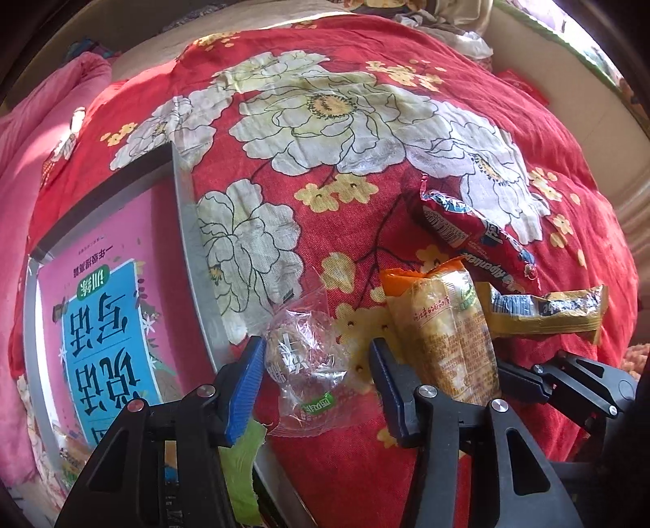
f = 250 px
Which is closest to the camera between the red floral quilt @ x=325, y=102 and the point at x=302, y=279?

The point at x=302, y=279

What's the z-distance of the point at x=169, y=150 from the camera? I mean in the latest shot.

153 millimeters

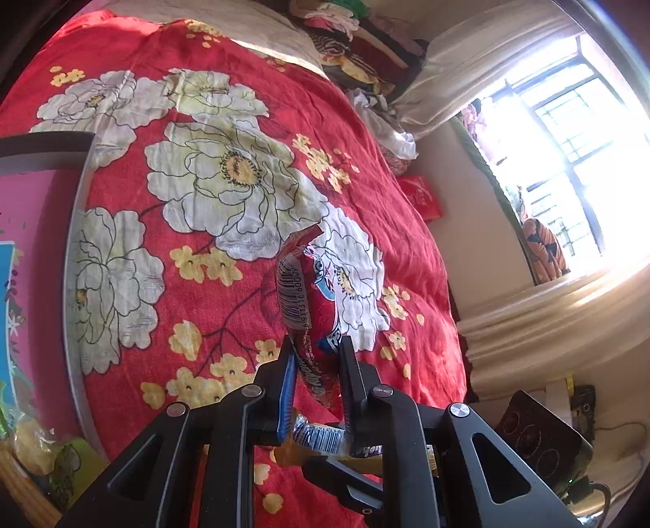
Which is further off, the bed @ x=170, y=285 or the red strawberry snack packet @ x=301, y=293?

The bed

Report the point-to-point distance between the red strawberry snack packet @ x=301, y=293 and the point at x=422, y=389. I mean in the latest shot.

250 millimeters

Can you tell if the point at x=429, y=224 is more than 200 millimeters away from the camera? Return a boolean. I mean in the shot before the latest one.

False

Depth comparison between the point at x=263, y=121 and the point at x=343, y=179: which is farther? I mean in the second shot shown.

The point at x=343, y=179

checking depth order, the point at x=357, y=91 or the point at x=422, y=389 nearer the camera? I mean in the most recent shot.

The point at x=422, y=389

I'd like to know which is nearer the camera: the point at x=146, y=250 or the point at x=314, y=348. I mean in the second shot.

The point at x=314, y=348

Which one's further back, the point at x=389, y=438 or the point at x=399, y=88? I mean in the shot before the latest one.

The point at x=399, y=88

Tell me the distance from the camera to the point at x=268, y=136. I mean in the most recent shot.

250 millimeters

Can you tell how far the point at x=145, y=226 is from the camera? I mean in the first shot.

156 millimeters

